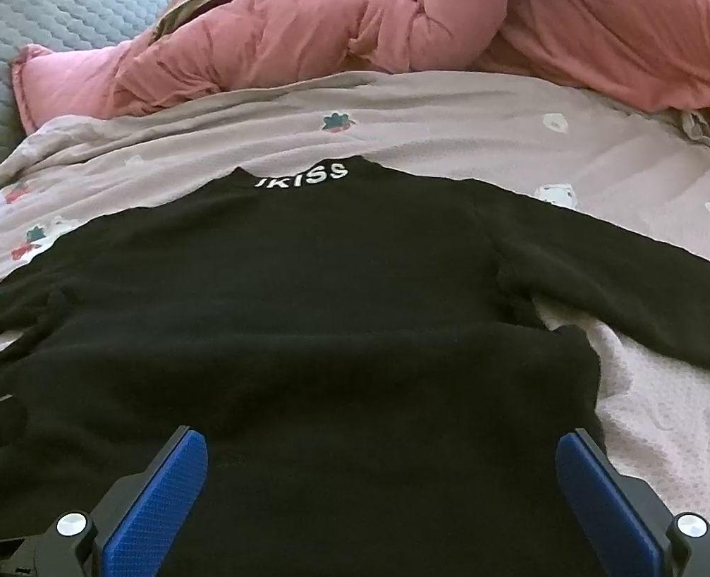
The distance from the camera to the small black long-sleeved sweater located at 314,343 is 225 millimetres.
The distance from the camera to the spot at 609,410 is 189 millimetres.
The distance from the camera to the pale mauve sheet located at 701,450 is 161 millimetres.
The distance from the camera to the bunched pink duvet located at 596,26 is 457 millimetres.
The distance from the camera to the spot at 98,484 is 187 millimetres.
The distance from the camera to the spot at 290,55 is 595 millimetres.
